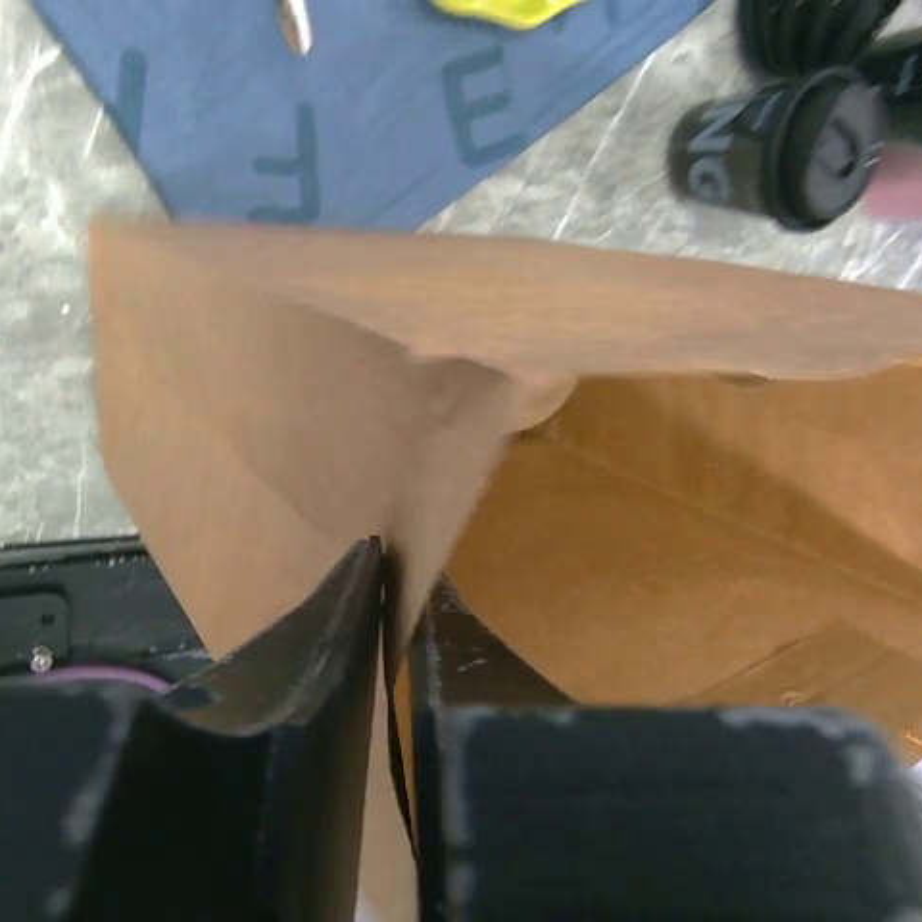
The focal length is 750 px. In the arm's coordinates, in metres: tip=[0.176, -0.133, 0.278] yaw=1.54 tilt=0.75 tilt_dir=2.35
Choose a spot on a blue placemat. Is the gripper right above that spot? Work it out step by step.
Blue placemat: at (412, 100)
Going straight down, the gripper lands at: (118, 331)
Gap right in the picture ≈ 0.158 m
Gap up in the picture ≈ 0.108 m
Picture right, in the arm's axes = (cos(yaw), sin(yaw)) = (cos(1.54), sin(1.54)) = (0.031, 1.000)
Picture up, in the arm's axes = (-sin(yaw), cos(yaw)) = (-1.000, 0.031)
Move = gap right × picture right + gap up × picture up = 0.158 × (0.031, 1.000) + 0.108 × (-1.000, 0.031) = (-0.103, 0.161) m
Goal = tip + move = (0.176, -0.133) + (-0.103, 0.161) = (0.073, 0.028) m
Length of the move = √((-0.103)² + 0.161²) = 0.191 m
Lined up (within 0.02 m)? 0.191 ≥ 0.02, so no
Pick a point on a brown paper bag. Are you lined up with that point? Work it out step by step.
Brown paper bag: at (813, 536)
Going straight down, the gripper lands at: (118, 331)
Gap right in the picture ≈ 0.228 m
Gap up in the picture ≈ -0.072 m
Picture right, in the arm's axes = (cos(yaw), sin(yaw)) = (cos(1.54), sin(1.54)) = (0.031, 1.000)
Picture up, in the arm's axes = (-sin(yaw), cos(yaw)) = (-1.000, 0.031)
Move = gap right × picture right + gap up × picture up = 0.228 × (0.031, 1.000) + (-0.072) × (-1.000, 0.031) = (0.079, 0.226) m
Goal = tip + move = (0.176, -0.133) + (0.079, 0.226) = (0.255, 0.093) m
Length of the move = √(0.079² + 0.226²) = 0.239 m
Lined up (within 0.02 m)? 0.239 ≥ 0.02, so no
